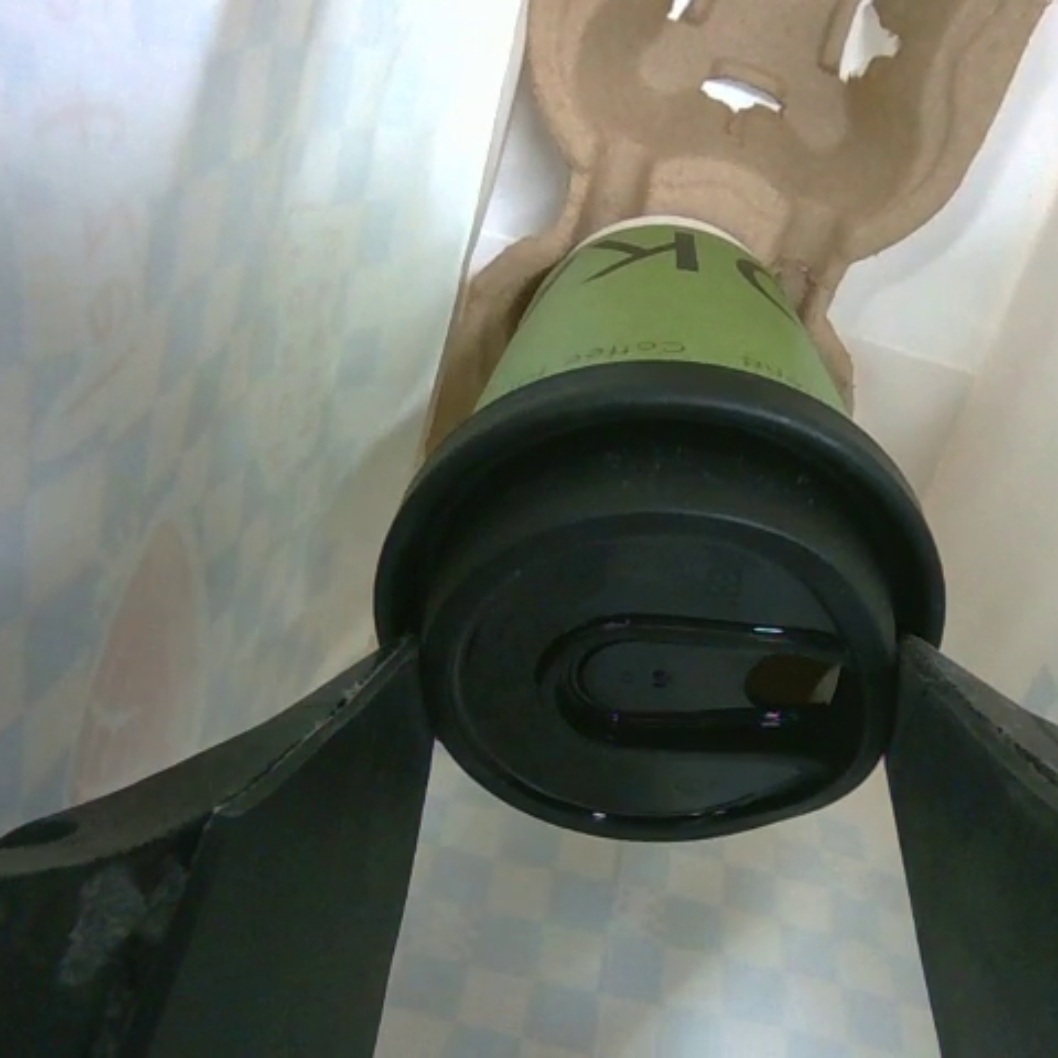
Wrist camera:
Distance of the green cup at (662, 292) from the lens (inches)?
6.6 inches.
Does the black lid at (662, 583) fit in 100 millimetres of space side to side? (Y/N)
Y
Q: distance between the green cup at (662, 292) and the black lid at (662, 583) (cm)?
It comes to 5.9 centimetres.
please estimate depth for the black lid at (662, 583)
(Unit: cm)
Maybe 13.5 centimetres.
